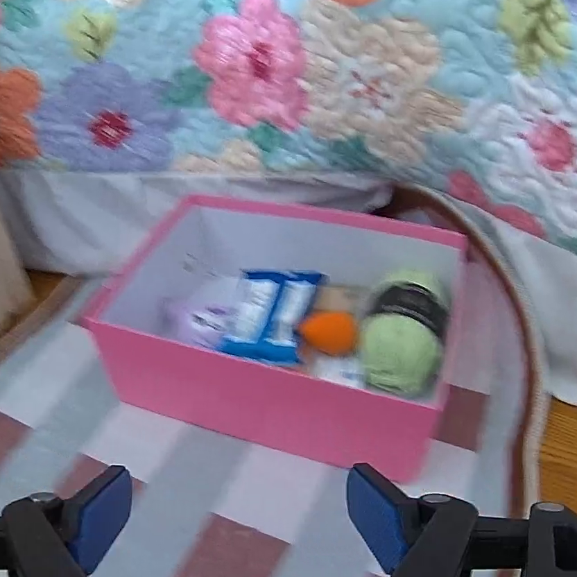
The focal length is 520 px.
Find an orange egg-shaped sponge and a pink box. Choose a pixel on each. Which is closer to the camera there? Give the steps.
Orange egg-shaped sponge: at (329, 331), depth ~ 45.5 cm
Pink box: at (282, 409), depth ~ 38.9 cm
Depths: 38.9 < 45.5
Answer: pink box
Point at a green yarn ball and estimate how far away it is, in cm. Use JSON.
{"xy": [398, 349], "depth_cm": 41.8}
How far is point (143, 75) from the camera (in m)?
0.49
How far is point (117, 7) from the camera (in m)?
0.45
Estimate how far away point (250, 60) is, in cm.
47.4
